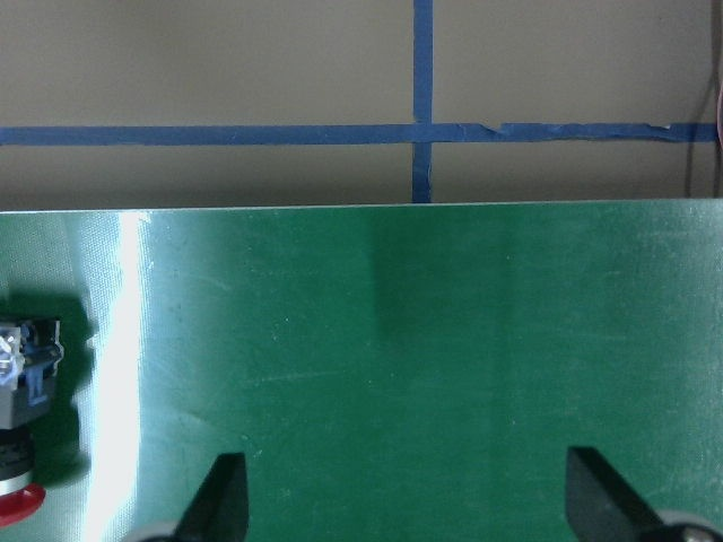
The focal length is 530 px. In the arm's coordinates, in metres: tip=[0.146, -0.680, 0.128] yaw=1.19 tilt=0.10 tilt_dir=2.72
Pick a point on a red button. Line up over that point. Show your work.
Red button: pixel (18, 505)
Spot straight below the gripper: (392, 406)
Gap right in the image ≈ -0.155 m
Gap up in the image ≈ -0.036 m
Image right, in the arm's axes = (cos(yaw), sin(yaw)) = (cos(1.19), sin(1.19)) = (0.372, 0.928)
Image up, in the arm's axes = (-sin(yaw), cos(yaw)) = (-0.928, 0.372)
Move = gap right × image right + gap up × image up = -0.155 × (0.372, 0.928) + (-0.036) × (-0.928, 0.372) = (-0.024, -0.157) m
New position = tip + move = (0.146, -0.680) + (-0.024, -0.157) = (0.122, -0.837) m
Length of the move = √((-0.024)² + (-0.157)²) = 0.159 m
Lined up already (within 0.02 m)? 0.159 ≥ 0.02, so no
